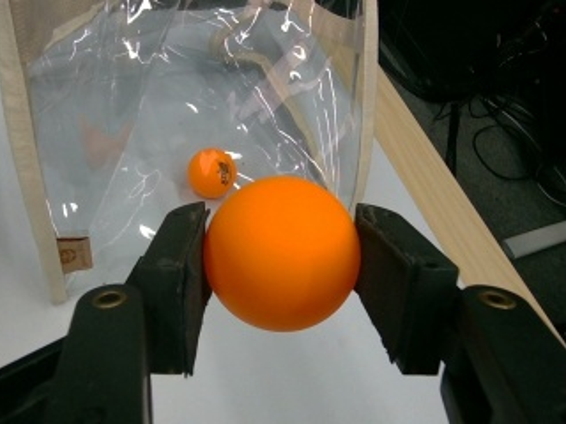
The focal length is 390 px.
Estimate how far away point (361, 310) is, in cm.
31.4
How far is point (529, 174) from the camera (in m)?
1.50
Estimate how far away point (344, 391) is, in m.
0.28
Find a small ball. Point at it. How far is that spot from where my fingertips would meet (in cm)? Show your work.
Where the fingertips would meet: pixel (279, 234), depth ≈ 11.2 cm
Small ball: pixel (213, 174), depth ≈ 30.2 cm
Forward = object depth - fingertip depth = 30.2 - 11.2 = 19.0 cm
Right of the fingertips ≈ -3.7 cm
Down from the fingertips ≈ -3.6 cm
Distance = √(forward² + right² + down²) = √(19.0² + (-3.7)² + (-3.6)²) = 19.7 cm
